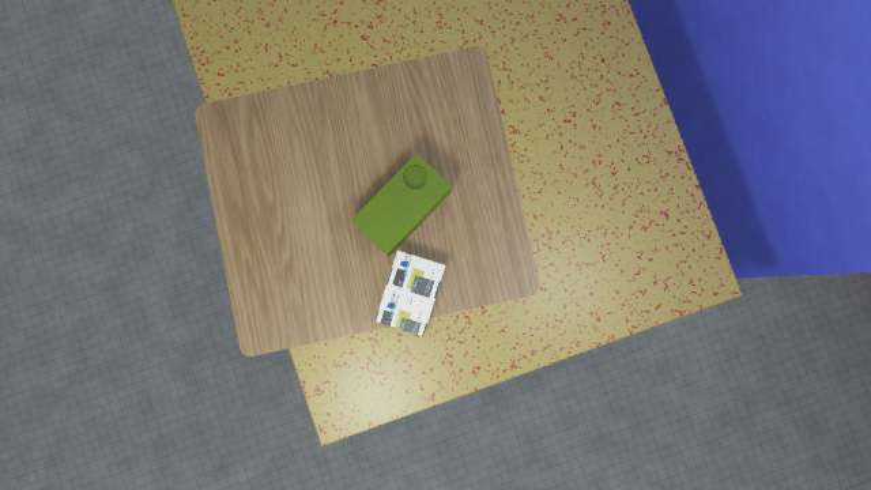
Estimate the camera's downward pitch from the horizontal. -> roughly 86 deg
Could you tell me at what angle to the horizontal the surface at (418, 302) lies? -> roughly 0 deg
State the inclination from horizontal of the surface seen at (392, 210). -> roughly 0 deg
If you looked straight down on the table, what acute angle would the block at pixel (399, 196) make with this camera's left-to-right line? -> roughly 46 deg
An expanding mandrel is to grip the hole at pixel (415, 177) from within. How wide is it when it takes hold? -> roughly 3cm
